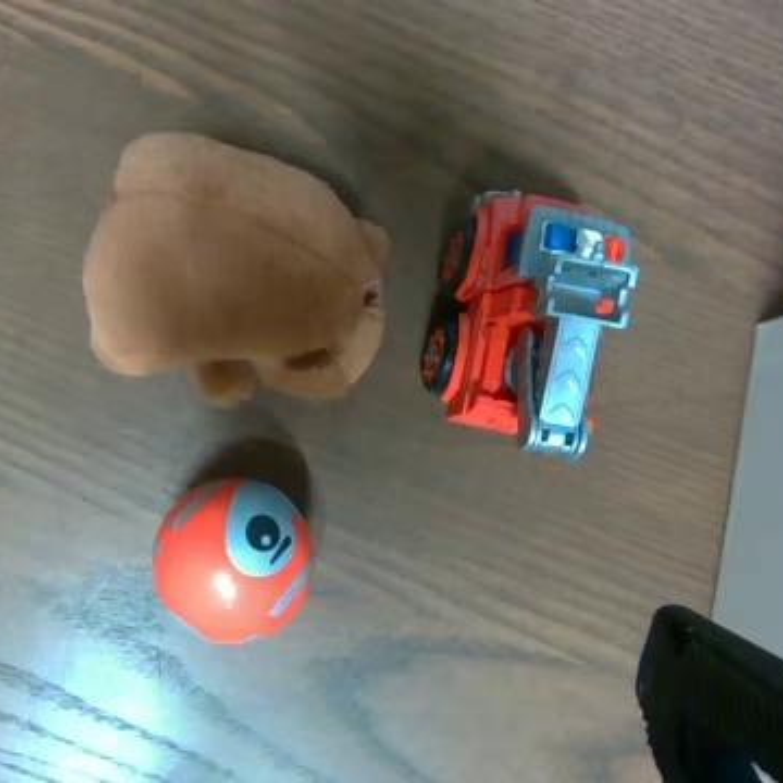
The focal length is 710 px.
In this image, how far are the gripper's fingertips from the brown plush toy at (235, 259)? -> 14.1 centimeters
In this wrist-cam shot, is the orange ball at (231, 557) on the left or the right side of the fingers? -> left
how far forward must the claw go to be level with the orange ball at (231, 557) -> 11.6 centimeters
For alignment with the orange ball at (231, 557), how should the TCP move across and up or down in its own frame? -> left: 2.1 centimeters, down: 8.0 centimeters
